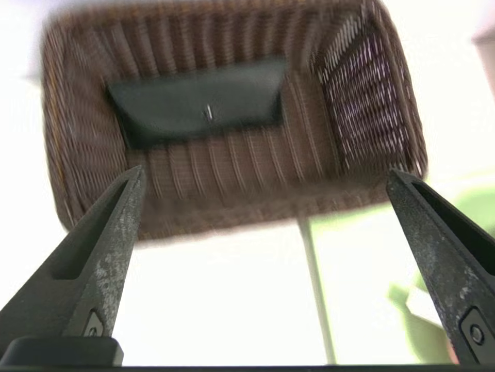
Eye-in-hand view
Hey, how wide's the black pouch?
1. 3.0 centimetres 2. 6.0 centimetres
2
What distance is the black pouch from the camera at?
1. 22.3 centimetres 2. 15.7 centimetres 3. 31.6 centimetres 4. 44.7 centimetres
3
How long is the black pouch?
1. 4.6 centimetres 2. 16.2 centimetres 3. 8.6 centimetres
2
